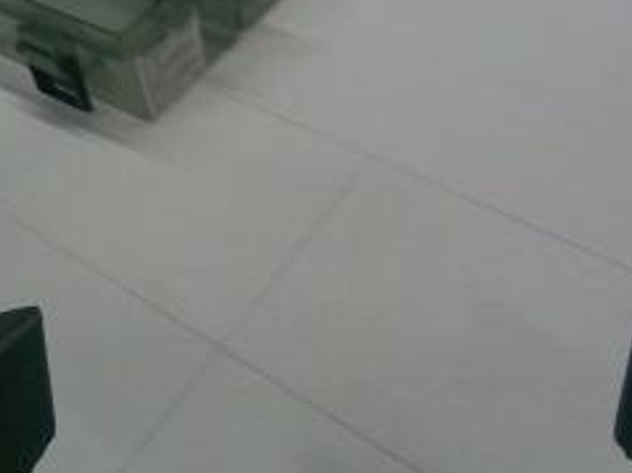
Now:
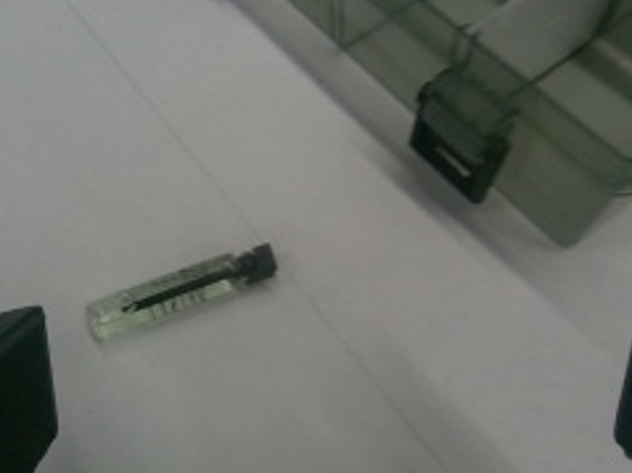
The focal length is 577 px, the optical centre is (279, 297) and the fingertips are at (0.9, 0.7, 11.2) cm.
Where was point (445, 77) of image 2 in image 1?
[25, 30]
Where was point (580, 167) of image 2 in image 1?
[105, 54]
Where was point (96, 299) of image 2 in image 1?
out of view
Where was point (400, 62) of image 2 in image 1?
[3, 34]
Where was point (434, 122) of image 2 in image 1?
[35, 64]
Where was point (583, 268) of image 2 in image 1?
[167, 131]
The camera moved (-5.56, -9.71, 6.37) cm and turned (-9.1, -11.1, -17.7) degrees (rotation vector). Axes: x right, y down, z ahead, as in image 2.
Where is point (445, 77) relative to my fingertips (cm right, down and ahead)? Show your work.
Same point in image 1: (25, 30)
Lens distortion: small
Corrected for the turn = (25, 30) rotated by (9.1, 11.1, 17.7) degrees = (239, -125)
Shift in x = 239 - 445 = -206 px
Pixels from centre = 239 - 279 = -40 px
Depth = (focal length × move right - pixels from centre × move ahead) / shift = (577 × (-5.56) - (-40) × 6.37) / (-206) = (-3208.12 - (-254.8)) / (-206) = -2953.32 / (-206) = 14.3 cm
Right of the camera = (x - centre x) × depth / focal length = (445 - 279) × 14.3 / 577 = 4.1 cm
Down from the camera = (y - centre y) × depth / focal length = (77 - 297) × 14.3 / 577 = -5.5 cm
From the fingertips = (right, down, depth) - fingertips = (4.1, -5.5, 14.3) - (0.9, 0.7, 11.2) = (3.2, -6.2, 3.1) cm
Between the fingers? no
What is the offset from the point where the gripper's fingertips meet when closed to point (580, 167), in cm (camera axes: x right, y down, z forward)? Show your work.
Same point in image 1: (105, 54)
Lens distortion: small
Corrected for the turn = (105, 54) rotated by (9.1, 11.1, 17.7) degrees = (311, -81)
Shift in x = 311 - 580 = -269 px
Pixels from centre = 311 - 279 = 32 px
Depth = (focal length × move right - pixels from centre × move ahead) / shift = (577 × (-5.56) - 32 × 6.37) / (-269) = (-3208.12 - 203.84) / (-269) = -3411.96 / (-269) = 12.7 cm
Right of the camera = (x - centre x) × depth / focal length = (580 - 279) × 12.7 / 577 = 6.6 cm
Down from the camera = (y - centre y) × depth / focal length = (167 - 297) × 12.7 / 577 = -2.9 cm
From the fingertips = (right, down, depth) - fingertips = (6.6, -2.9, 12.7) - (0.9, 0.7, 11.2) = (5.7, -3.6, 1.5) cm
Between the fingers? no
